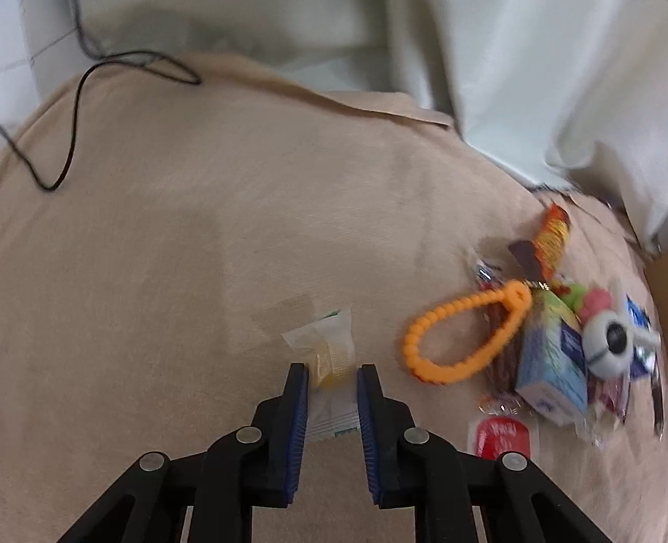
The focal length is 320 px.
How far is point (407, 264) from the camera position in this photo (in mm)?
186

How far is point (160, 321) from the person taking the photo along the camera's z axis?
13.6 cm

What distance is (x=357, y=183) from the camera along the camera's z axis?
0.697ft

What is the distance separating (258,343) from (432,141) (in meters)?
0.230

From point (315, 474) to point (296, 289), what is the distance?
3.49 inches

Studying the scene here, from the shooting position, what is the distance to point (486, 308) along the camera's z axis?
0.178m

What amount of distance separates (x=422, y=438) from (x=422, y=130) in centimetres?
26.3

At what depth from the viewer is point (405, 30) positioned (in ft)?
0.669

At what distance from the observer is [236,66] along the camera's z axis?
0.239m

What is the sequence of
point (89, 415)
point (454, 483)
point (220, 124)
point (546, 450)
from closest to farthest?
point (454, 483), point (89, 415), point (546, 450), point (220, 124)

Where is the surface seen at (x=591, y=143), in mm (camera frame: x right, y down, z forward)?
(287, -148, 256)

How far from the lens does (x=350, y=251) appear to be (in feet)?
0.594

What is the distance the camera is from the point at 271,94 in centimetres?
25.5

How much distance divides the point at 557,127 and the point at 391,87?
0.201m

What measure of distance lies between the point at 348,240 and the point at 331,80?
0.200 metres

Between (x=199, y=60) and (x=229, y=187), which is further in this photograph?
(x=199, y=60)

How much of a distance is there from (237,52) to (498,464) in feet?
1.175

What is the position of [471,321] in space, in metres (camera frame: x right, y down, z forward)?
(0.080, 0.028, 0.174)

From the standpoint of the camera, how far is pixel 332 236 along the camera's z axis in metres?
0.184

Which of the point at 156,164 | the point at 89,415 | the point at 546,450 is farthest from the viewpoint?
the point at 156,164

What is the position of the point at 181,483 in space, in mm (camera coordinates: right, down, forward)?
(-37, 51, 59)

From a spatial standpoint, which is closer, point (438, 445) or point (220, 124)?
point (438, 445)

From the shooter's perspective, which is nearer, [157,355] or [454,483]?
[454,483]
